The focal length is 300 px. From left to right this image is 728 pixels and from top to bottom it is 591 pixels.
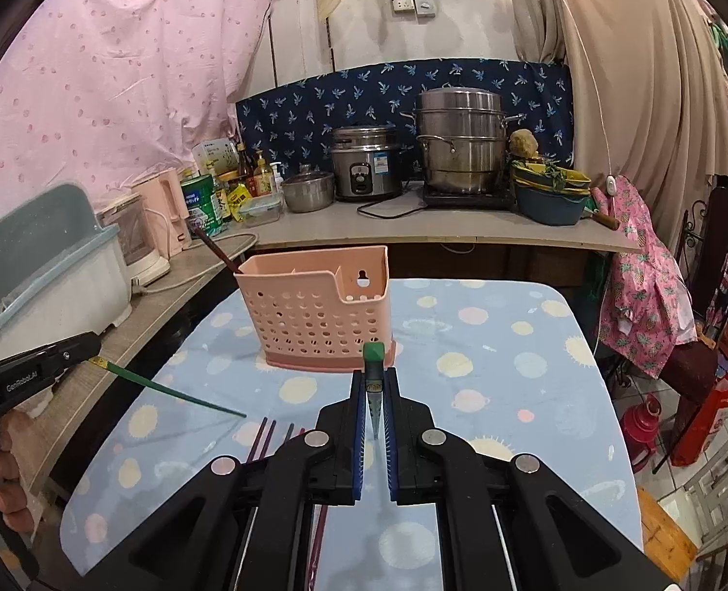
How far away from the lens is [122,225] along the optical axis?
633 millimetres

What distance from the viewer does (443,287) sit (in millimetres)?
535

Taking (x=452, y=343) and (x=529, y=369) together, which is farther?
(x=452, y=343)

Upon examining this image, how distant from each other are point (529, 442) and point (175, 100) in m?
1.36

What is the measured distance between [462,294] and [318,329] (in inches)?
10.67

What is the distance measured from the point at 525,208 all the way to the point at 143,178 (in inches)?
46.29

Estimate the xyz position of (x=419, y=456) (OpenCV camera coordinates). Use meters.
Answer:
(0.015, 0.044, 0.073)

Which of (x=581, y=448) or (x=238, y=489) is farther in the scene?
(x=581, y=448)

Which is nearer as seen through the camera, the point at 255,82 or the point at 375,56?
the point at 375,56

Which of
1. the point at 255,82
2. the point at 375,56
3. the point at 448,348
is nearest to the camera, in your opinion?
the point at 448,348

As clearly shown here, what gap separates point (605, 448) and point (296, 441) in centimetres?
32.8

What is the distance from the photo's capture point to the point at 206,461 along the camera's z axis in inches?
10.91

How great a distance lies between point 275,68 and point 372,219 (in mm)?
994

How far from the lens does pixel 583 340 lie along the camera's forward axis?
357mm

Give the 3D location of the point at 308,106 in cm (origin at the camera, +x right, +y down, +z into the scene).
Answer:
(-24.0, -79.7, 107.5)

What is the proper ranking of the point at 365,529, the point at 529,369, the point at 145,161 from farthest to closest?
the point at 145,161, the point at 529,369, the point at 365,529

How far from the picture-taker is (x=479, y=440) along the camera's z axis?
26.6 centimetres

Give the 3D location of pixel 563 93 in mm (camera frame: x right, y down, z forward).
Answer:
(751, -791, 769)

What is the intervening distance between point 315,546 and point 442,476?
22.6cm

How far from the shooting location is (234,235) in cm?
77.8

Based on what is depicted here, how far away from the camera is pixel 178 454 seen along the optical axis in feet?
0.93

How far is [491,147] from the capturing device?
733 mm

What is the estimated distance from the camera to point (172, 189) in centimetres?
66.0
